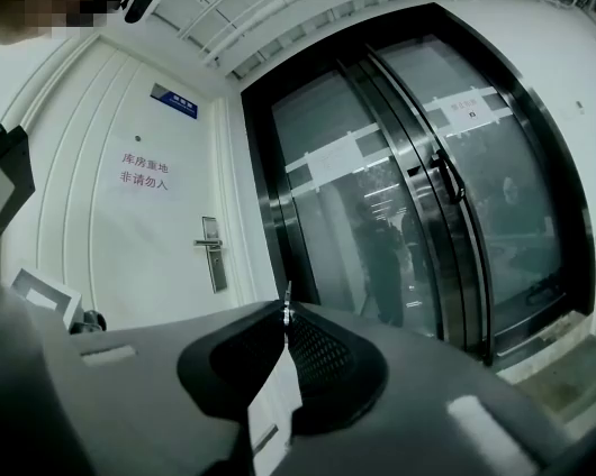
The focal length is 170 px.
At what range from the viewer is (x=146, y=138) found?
1.564ft

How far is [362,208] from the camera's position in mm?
864

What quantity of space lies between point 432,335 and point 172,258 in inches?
49.19

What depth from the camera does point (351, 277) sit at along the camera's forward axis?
903 millimetres

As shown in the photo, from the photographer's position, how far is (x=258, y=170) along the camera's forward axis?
3.407ft

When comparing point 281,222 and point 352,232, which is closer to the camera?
point 352,232

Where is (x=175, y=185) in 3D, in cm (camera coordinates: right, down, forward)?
(-50.7, -20.6, 59.0)

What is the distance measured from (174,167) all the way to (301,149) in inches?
29.90

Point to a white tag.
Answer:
(272, 406)

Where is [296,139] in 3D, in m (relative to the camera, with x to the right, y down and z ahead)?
(-0.010, -0.668, 1.038)

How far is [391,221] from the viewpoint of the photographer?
2.617 ft

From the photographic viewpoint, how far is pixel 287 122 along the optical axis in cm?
107.1

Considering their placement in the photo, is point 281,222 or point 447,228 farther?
point 281,222

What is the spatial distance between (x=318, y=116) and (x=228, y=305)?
122.7 centimetres

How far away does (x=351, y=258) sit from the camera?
35.52 inches

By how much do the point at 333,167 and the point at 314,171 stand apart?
0.401 ft

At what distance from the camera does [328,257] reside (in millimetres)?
958

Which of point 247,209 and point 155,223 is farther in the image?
point 247,209
